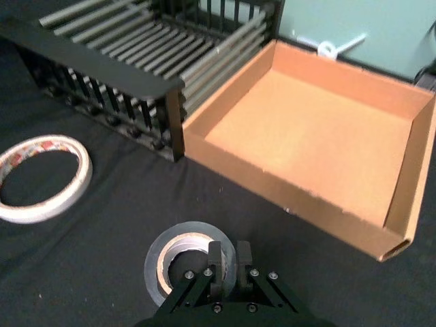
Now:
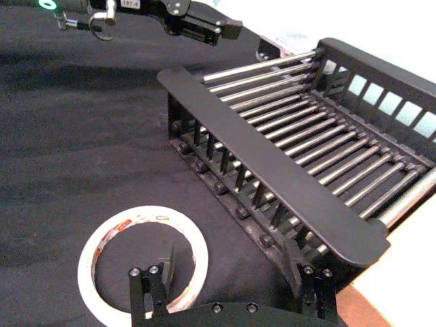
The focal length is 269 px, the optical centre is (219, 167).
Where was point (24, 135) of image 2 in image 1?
out of view
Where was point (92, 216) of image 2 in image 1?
out of view
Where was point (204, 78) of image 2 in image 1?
[40, 19]
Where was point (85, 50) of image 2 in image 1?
out of view
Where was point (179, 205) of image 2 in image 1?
[61, 133]
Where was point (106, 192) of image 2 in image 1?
out of view
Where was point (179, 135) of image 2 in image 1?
[45, 82]
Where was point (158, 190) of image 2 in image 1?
[40, 129]
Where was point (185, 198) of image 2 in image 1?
[65, 127]
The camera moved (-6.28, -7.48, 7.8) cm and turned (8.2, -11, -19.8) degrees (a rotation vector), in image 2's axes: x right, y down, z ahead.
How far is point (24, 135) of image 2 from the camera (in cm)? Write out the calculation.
Match in image 1: out of view, so can't triangulate
Estimated depth ≈ 28.7 cm
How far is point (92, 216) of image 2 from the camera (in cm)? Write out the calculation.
Match in image 1: out of view, so can't triangulate
Estimated depth ≈ 22.6 cm
